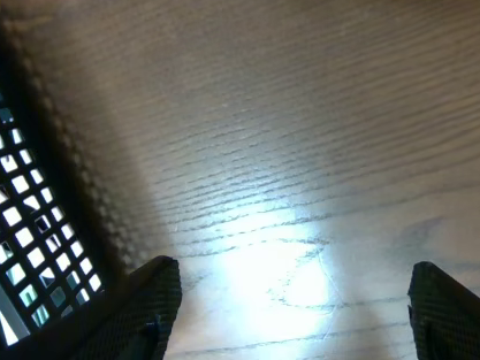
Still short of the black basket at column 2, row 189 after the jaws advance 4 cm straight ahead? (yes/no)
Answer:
yes
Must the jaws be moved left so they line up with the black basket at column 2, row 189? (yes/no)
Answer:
yes
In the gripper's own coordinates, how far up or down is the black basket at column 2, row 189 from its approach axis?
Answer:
down 2.2 cm
